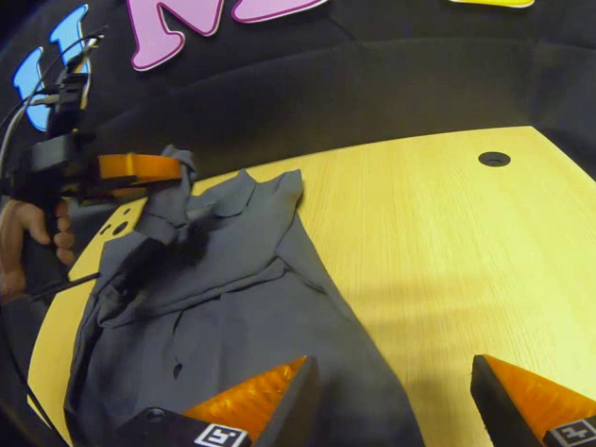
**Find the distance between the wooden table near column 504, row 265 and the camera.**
26.5 cm

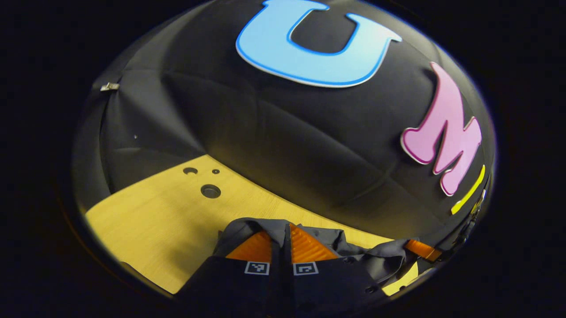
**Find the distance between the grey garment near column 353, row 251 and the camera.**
29.4 cm

